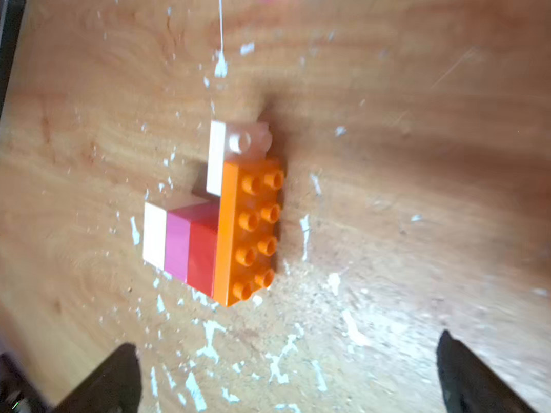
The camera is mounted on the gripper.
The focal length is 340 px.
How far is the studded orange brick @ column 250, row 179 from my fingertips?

Approximately 75 millimetres.

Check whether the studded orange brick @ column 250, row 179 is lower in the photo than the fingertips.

No.

